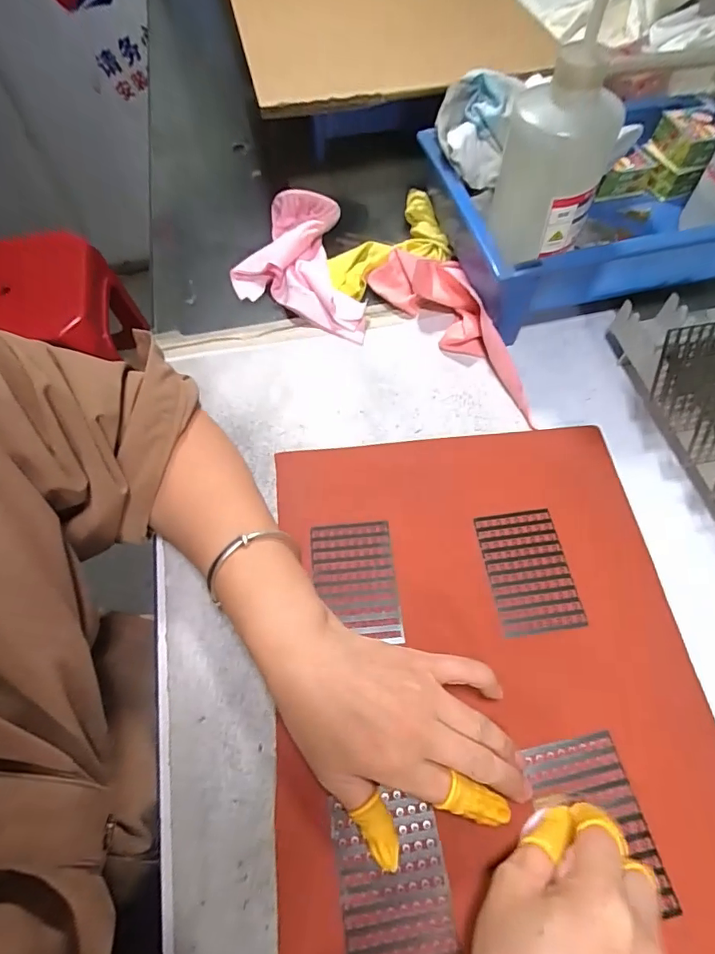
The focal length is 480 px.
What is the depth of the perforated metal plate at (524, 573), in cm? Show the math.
Edges: (512, 512), (547, 632)
Real size ≈ 8.6 cm
Size in pixels = √((547 − 512)² + (632 − 512)²) = 125 px
Depth = focal length × real size ÷ size in pixels = 480 × 8.6 ÷ 125 = 33.0 cm
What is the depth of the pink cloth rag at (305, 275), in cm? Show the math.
Edges: (312, 191), (312, 324)
Real size ≈ 12.7 cm
Size in pixels = 324 − 191 = 133 px
Depth = focal length × real size ÷ size in pixels = 480 × 12.7 ÷ 133 = 45.8 cm
